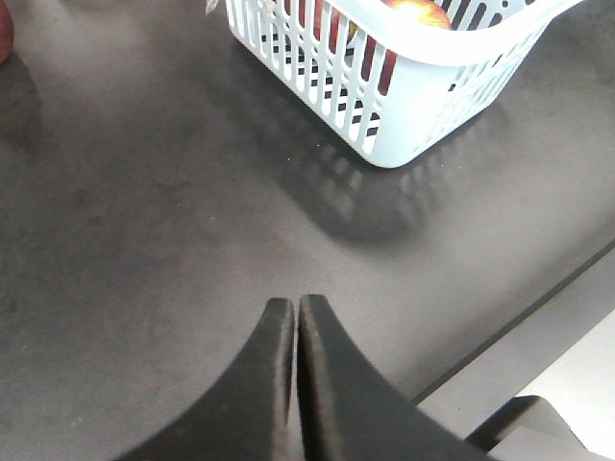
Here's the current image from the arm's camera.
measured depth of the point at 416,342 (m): 0.320
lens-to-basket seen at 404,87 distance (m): 0.307
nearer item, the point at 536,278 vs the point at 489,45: point at 489,45
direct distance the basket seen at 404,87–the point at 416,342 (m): 0.170
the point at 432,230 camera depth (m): 0.365
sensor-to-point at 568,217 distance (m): 0.377
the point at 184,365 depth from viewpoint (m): 0.304
